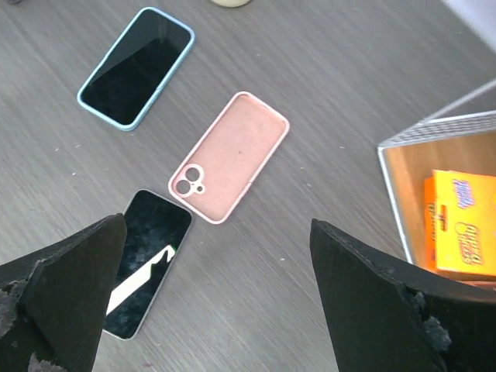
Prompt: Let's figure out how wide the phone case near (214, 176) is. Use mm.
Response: 76 millimetres.

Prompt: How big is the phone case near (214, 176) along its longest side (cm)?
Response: 15.5 centimetres.

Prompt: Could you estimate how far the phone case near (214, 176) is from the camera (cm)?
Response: 38.1 centimetres.

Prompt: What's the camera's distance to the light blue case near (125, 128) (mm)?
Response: 376 millimetres.

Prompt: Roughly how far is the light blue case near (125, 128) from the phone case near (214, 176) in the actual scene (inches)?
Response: 4.5 inches.

